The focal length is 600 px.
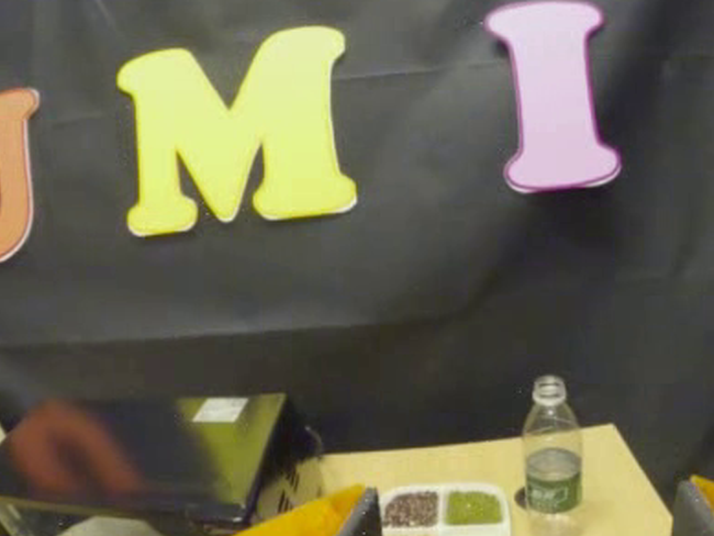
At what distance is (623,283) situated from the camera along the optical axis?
816mm

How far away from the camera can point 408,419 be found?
0.897 m

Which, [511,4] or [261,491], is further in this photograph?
[511,4]

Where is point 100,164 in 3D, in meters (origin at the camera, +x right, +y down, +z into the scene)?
(-0.412, -0.176, 0.850)

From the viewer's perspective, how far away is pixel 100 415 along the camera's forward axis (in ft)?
2.070

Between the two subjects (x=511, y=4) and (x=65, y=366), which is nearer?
(x=511, y=4)

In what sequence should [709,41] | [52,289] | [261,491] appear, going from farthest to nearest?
[52,289], [709,41], [261,491]

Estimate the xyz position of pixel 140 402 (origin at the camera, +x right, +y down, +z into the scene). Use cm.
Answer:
(-26.4, 17.6, 65.2)

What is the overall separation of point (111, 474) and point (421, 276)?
52.6 cm

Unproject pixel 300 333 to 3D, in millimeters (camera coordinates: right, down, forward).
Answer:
(-88, 110, 881)

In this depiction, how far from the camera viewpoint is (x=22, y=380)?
0.951 m

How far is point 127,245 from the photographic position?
877 millimetres

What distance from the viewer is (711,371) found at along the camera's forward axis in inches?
32.49

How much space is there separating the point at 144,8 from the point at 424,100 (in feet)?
1.576

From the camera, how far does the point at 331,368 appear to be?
2.921 feet

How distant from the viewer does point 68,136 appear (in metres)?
0.843

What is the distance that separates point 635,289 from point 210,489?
0.677m

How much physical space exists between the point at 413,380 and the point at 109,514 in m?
0.539

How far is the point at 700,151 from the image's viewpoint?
0.757 metres

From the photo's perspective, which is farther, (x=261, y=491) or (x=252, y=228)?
(x=252, y=228)

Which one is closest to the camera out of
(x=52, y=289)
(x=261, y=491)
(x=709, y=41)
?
(x=261, y=491)

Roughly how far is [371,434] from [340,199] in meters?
0.416

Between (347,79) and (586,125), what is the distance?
1.152 feet
